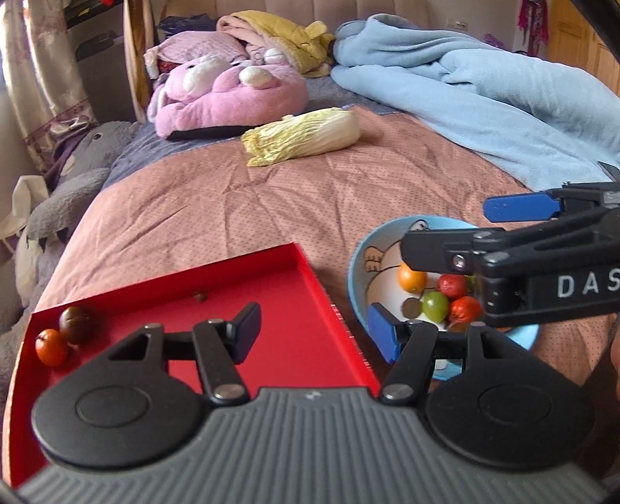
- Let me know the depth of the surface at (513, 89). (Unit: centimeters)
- 42.9 cm
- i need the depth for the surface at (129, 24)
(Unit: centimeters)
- 81.5 cm
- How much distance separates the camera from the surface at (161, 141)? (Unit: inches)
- 23.6 in
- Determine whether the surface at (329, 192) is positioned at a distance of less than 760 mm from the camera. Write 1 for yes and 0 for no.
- 1
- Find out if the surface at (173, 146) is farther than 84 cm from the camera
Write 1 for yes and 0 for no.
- 0
